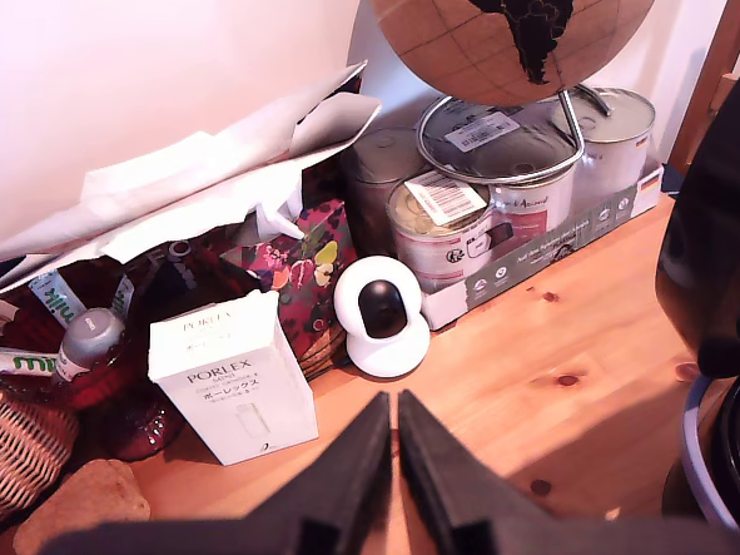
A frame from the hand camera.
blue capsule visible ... False.
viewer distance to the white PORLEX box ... 16.5in.
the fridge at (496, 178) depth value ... Fridge not visible.
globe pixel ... (503, 28)
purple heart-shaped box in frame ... False.
